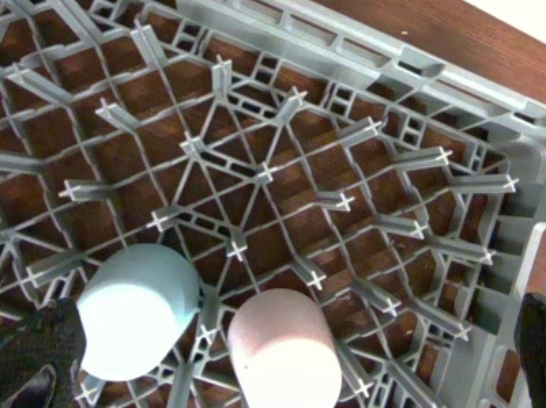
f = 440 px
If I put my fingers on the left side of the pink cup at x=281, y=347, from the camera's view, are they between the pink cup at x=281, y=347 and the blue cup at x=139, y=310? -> yes
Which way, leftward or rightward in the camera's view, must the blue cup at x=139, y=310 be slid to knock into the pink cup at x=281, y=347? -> rightward
